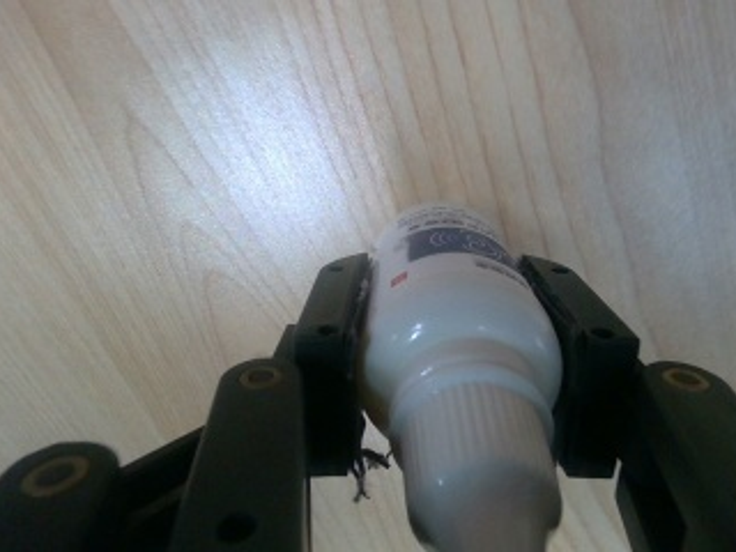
Between pixel [235, 293] and pixel [700, 123], the more distant from the lens is pixel [235, 293].
Relative to the camera, pixel [327, 169] sits at a depth of 13 cm.
Pixel [49, 364] and pixel [532, 419] differ in depth, and the closer of them is pixel [532, 419].
